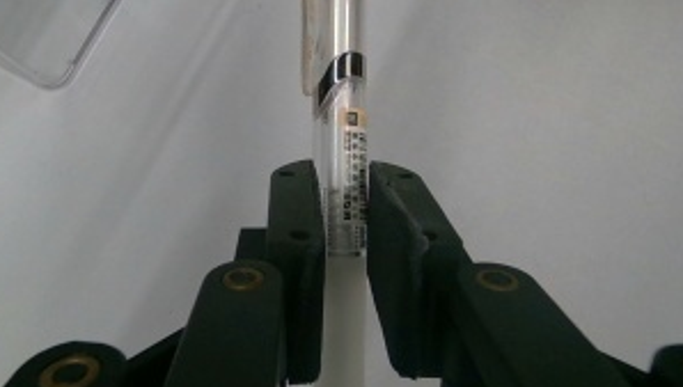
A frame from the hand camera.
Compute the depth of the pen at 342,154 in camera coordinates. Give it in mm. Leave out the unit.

97

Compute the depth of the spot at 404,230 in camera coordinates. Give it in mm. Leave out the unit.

86

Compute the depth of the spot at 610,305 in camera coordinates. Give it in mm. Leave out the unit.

175

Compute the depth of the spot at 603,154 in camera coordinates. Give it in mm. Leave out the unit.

182

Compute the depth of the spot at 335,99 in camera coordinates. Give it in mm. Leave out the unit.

97

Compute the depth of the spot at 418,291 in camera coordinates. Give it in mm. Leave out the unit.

81

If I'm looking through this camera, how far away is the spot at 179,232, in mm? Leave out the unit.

170

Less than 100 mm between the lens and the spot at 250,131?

no

